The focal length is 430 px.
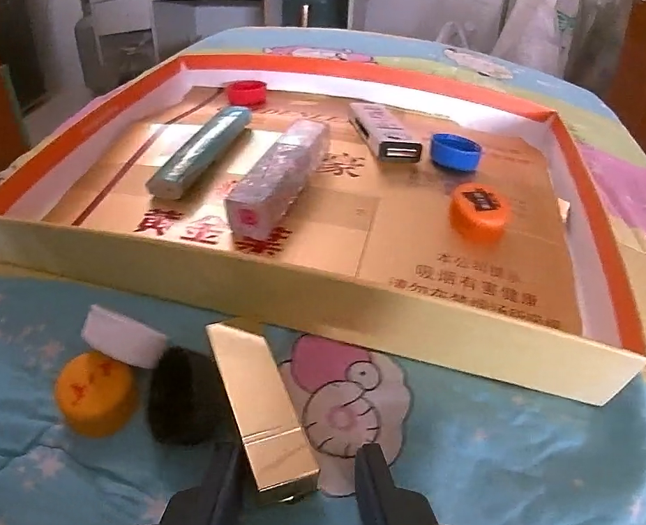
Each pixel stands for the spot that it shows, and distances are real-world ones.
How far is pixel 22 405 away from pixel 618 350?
0.21 metres

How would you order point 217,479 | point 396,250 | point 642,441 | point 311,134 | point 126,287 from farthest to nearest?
point 311,134
point 396,250
point 126,287
point 642,441
point 217,479

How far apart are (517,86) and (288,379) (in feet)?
1.46

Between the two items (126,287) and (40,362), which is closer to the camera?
(40,362)

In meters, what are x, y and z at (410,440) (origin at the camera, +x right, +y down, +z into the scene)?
(0.028, 0.055, 0.126)

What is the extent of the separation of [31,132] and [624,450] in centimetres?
257.5

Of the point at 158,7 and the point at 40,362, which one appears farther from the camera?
the point at 158,7

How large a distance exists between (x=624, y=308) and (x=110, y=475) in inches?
7.83

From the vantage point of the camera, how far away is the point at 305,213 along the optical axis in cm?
20.6

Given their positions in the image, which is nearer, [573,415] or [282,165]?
[573,415]

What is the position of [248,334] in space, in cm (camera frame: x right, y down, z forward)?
(-2.4, 2.3, 13.6)

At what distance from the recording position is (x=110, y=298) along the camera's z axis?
16.6 centimetres

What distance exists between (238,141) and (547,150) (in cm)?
21.1

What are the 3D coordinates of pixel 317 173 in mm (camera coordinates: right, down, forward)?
(-3, -48, 228)

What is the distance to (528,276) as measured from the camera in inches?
7.27

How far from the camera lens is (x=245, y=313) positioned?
0.16 meters

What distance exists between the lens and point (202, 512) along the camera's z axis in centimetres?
7.9

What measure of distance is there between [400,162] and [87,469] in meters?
0.21

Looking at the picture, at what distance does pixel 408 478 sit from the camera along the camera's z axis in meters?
0.12

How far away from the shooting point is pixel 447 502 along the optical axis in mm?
111

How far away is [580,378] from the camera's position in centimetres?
13.0

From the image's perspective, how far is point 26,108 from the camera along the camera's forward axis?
2137 mm

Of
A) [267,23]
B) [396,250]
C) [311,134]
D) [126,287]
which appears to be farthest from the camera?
[267,23]
